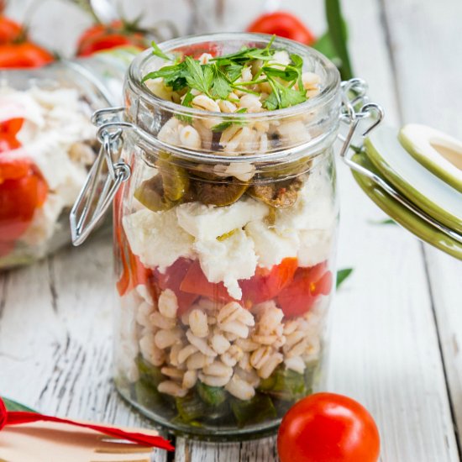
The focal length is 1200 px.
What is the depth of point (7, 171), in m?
0.526
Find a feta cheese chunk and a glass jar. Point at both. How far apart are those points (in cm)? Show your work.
Feta cheese chunk: pixel (218, 217), depth ≈ 41.7 cm
Glass jar: pixel (223, 249), depth ≈ 42.2 cm
Offset across the image ≈ 1.1 cm
Depth offset = 42.2 - 41.7 = 0.5 cm
Straight-line distance = √(offset across the image² + depth offset²) = √(1.1² + 0.5²) = 1.2 cm
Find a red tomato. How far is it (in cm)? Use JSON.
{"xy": [109, 38], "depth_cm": 70.4}
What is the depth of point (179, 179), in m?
0.421
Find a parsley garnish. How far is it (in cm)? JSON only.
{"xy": [230, 74], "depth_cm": 42.9}
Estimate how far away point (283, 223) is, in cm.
42.7
